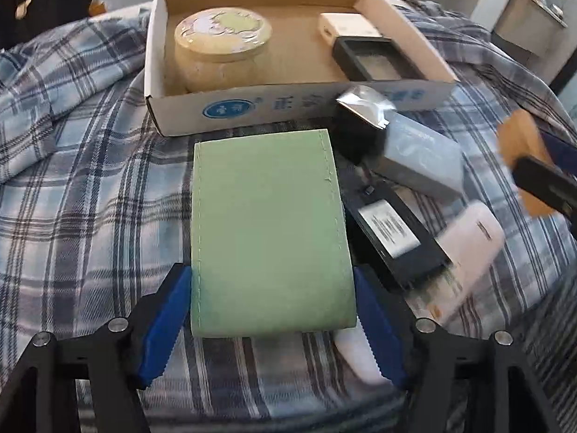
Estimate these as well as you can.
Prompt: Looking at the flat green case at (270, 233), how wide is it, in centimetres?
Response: 6.7 cm.

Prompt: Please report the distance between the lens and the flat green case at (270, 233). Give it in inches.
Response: 4.7 in.

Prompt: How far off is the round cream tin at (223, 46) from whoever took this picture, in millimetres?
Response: 160 mm.

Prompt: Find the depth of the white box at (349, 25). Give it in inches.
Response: 9.4 in.

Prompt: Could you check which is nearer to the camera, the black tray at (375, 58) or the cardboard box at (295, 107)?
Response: The cardboard box.

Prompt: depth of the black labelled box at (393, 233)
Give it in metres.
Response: 0.134 m.

